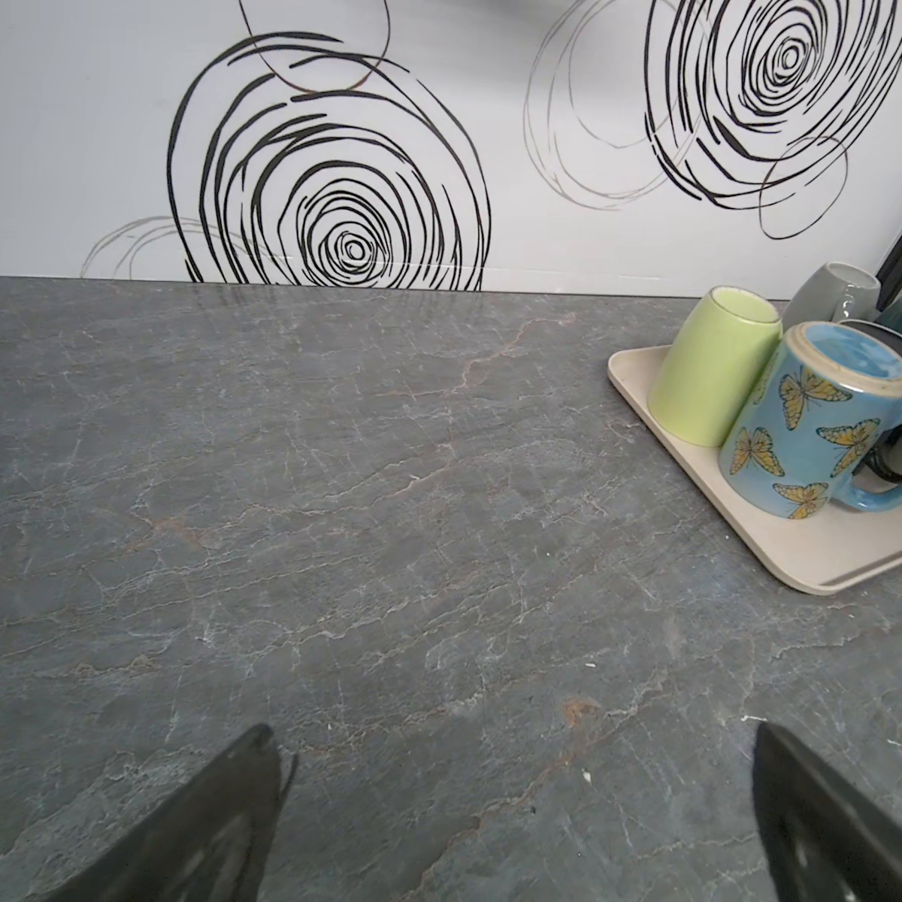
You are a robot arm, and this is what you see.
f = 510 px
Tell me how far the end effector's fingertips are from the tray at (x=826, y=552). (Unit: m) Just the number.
0.357
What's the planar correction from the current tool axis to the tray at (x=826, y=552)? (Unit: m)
right: 0.226, down: 0.139
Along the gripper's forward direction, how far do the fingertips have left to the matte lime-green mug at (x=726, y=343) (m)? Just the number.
0.321
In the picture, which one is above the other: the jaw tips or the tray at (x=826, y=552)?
the tray at (x=826, y=552)
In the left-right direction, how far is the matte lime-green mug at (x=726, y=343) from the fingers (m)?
right: 0.160
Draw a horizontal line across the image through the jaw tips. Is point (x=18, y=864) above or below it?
below
